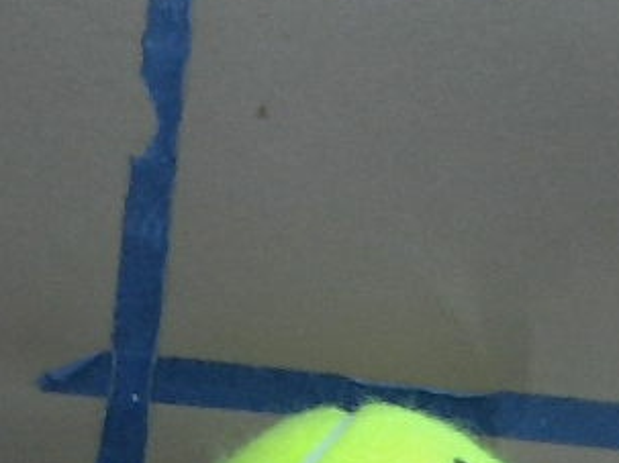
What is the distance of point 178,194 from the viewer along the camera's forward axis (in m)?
0.20

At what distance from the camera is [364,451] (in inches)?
6.22

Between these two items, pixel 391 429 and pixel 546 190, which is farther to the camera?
pixel 546 190

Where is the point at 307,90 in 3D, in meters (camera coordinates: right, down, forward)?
(0.000, -0.029, 0.195)

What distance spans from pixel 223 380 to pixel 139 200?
4.2cm

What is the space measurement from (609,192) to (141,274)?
3.91 inches

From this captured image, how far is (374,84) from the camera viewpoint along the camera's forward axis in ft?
0.64

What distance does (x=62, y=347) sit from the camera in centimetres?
19.9

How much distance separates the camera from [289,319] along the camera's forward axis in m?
0.20

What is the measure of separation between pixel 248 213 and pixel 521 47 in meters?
0.07

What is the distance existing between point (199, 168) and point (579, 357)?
0.09 m

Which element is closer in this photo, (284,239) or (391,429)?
(391,429)

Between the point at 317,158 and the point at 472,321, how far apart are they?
0.05 metres

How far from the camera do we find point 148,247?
19.7cm

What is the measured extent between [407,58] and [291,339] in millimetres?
64

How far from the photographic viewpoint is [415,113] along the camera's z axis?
19.7 cm

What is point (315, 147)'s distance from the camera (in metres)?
0.20

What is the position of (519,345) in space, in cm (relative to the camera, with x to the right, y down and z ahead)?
(4.4, 2.4, 20.4)

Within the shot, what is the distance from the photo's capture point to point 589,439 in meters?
0.21

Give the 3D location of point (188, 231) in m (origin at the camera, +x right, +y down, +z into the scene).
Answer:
(-0.025, 0.000, 0.197)
